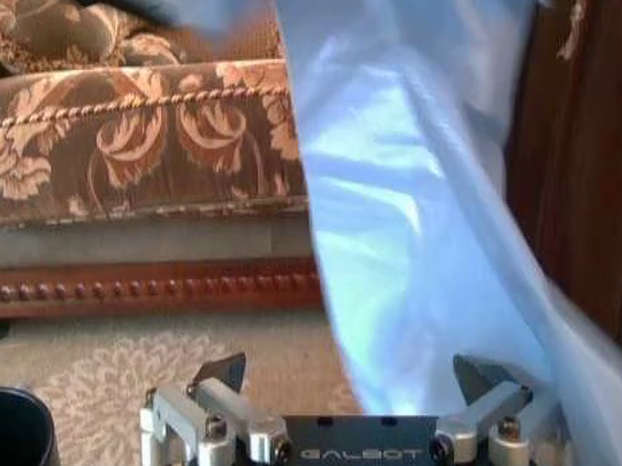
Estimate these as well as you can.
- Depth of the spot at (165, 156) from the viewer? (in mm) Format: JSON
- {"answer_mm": 840}
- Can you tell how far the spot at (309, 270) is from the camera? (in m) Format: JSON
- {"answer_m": 0.977}
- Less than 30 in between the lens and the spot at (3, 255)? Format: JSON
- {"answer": false}
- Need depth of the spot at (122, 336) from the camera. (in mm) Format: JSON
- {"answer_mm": 1062}
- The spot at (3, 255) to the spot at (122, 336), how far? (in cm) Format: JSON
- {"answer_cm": 28.0}
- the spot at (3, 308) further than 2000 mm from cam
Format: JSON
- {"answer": false}
